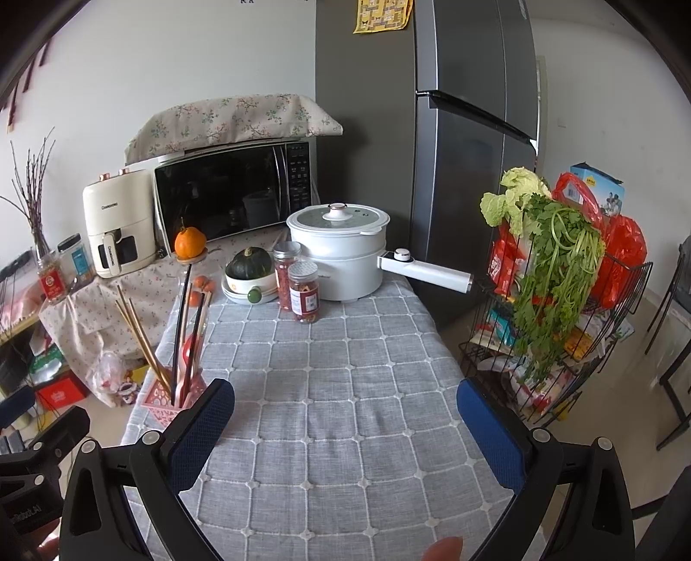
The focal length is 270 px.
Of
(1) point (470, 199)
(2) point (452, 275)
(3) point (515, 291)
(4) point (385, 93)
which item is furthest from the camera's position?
(1) point (470, 199)

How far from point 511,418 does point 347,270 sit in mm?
495

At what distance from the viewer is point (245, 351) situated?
480 mm

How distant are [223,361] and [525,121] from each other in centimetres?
135.2

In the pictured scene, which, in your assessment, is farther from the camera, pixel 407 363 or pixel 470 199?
pixel 470 199

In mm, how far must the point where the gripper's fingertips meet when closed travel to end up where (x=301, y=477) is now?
249

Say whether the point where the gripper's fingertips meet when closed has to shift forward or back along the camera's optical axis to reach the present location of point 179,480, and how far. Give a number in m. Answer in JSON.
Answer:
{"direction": "back", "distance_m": 0.071}

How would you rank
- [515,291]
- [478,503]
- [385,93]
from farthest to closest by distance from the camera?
[385,93], [515,291], [478,503]

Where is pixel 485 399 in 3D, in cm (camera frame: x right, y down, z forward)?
(5.3, 3.7, 8.7)

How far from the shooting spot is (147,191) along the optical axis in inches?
22.08

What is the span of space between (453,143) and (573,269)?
0.504 meters

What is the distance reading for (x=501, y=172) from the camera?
769mm

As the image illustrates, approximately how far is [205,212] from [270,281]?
286mm

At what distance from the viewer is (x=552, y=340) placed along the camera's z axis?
0.984 feet

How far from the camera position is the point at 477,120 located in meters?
0.584

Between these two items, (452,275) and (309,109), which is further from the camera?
(309,109)

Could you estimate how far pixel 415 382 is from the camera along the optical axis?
418mm

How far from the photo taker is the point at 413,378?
0.426 meters

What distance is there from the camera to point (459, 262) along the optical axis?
0.836 metres

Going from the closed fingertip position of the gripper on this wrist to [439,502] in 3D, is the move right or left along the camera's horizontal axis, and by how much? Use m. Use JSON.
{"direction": "right", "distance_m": 0.111}

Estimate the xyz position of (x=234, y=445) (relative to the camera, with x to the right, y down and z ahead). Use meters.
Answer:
(-0.160, 0.203, 0.316)

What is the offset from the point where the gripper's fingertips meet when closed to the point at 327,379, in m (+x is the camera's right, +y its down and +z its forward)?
(-0.034, 0.090, 0.301)

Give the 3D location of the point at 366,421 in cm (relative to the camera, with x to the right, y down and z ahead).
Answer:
(2.8, 17.1, 36.0)

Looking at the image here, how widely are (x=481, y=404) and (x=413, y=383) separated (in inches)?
13.64

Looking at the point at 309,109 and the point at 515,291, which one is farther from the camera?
the point at 309,109

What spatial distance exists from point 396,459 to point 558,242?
340 millimetres

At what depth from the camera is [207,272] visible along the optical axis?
597 millimetres
